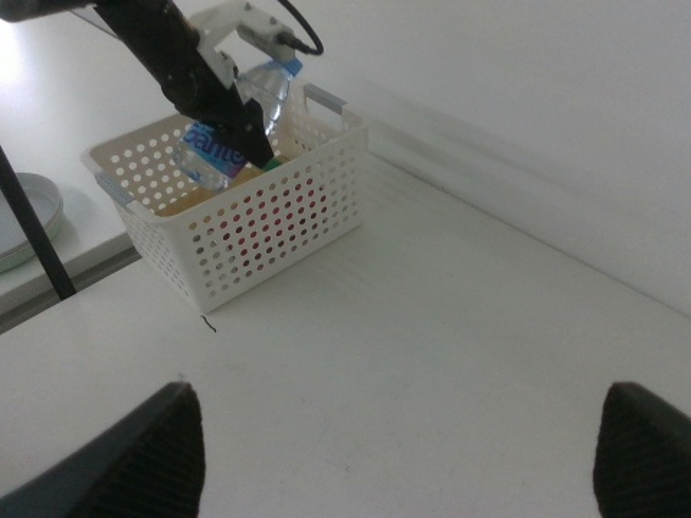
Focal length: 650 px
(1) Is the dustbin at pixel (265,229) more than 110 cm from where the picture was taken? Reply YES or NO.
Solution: NO.
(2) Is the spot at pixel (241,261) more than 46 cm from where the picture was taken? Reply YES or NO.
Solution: YES.
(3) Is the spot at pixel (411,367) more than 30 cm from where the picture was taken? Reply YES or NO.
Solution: YES.
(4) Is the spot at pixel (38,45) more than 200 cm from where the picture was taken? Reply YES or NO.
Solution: NO.
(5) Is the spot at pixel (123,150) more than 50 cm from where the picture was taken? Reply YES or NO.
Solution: YES.
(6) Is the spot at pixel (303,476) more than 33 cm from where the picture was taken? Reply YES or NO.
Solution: YES.
